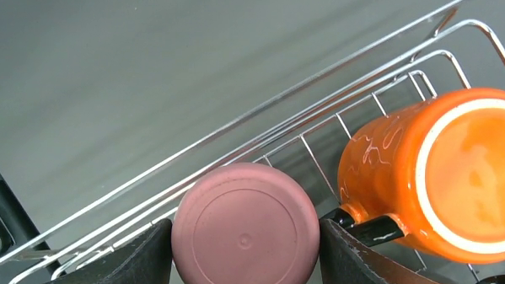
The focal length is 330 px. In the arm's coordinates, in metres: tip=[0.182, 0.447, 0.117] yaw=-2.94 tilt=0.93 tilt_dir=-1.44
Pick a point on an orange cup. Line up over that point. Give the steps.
Orange cup: at (437, 167)
Going straight down, the gripper lands at: (247, 227)
Offset right in the picture ≈ 0.084 m
Offset up in the picture ≈ 0.027 m
Picture right, in the arm's axes = (cos(yaw), sin(yaw)) = (cos(-2.94), sin(-2.94)) = (-0.980, -0.200)
Picture up, in the arm's axes = (-sin(yaw), cos(yaw)) = (0.200, -0.980)
Move = offset right × picture right + offset up × picture up = 0.084 × (-0.980, -0.200) + 0.027 × (0.200, -0.980) = (-0.077, -0.043) m
Goal = tip + move = (0.182, 0.447) + (-0.077, -0.043) = (0.105, 0.404) m
Length of the move = √((-0.077)² + (-0.043)²) = 0.088 m
Lined up to begin with (within 0.02 m)? 0.088 ≥ 0.02, so no
